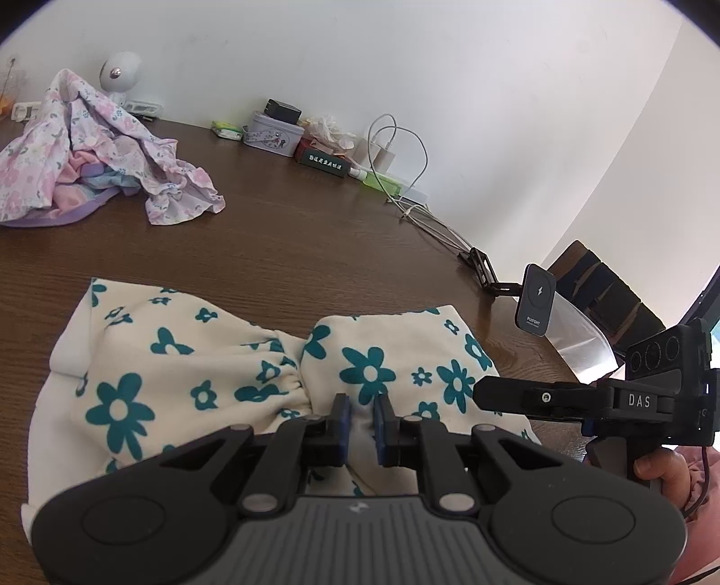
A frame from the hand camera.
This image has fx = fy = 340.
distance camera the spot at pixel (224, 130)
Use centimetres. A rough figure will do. It's about 51 centimetres away.
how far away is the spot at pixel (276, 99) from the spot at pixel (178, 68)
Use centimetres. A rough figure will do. Around 22 centimetres.
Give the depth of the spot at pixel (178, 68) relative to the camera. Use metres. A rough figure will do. Around 0.43 metres.
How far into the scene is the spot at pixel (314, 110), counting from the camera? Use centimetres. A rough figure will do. Somewhere near 60 centimetres.
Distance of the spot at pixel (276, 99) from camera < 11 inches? No
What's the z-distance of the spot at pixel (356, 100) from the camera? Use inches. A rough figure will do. The spot at pixel (356, 100) sits about 24 inches away.
